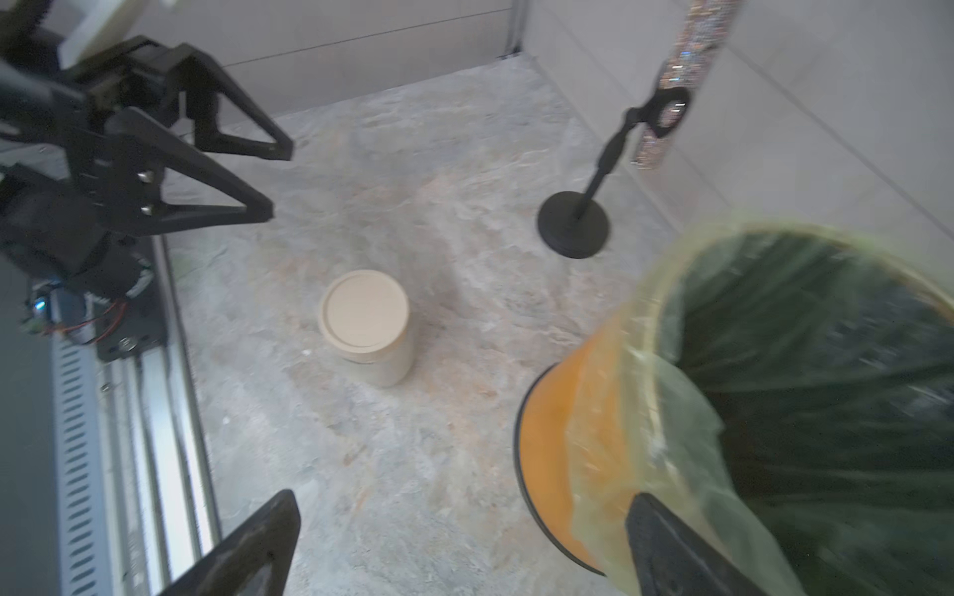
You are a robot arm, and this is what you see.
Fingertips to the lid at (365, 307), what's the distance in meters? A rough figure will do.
0.24
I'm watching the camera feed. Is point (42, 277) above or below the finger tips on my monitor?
above
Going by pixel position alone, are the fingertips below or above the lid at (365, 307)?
below
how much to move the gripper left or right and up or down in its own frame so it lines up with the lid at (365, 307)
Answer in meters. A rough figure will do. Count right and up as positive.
-0.09, -0.05
